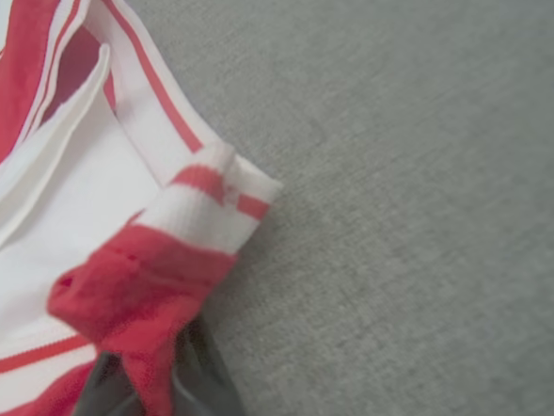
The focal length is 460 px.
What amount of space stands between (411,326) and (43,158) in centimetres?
10.7

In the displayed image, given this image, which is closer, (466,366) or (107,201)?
(466,366)

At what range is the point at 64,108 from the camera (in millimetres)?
140

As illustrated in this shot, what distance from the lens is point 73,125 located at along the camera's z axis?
0.137 m

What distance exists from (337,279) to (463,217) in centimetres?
2.6

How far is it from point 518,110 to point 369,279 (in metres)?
0.049

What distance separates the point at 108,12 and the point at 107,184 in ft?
0.234

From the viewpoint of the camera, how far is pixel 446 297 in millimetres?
92

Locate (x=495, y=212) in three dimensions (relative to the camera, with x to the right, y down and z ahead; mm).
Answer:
(40, 1, 100)

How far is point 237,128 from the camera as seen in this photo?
137 mm

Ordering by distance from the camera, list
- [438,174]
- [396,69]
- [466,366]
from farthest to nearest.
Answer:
[396,69], [438,174], [466,366]

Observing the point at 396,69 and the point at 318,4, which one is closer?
the point at 396,69

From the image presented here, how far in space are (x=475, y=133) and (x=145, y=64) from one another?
10.1 centimetres

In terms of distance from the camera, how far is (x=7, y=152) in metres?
0.148

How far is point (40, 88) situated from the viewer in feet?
0.495

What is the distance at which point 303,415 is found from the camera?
8.4 centimetres

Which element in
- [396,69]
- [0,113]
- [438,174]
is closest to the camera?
[438,174]

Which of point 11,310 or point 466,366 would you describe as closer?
point 466,366

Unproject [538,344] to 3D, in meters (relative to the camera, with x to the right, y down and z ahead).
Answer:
(0.041, 0.022, 0.085)

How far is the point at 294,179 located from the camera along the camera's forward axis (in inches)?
4.68

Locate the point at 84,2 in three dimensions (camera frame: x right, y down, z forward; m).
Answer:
(-0.065, -0.072, 0.152)

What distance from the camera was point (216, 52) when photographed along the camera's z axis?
0.538 feet

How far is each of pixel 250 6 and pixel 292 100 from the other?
0.197 ft
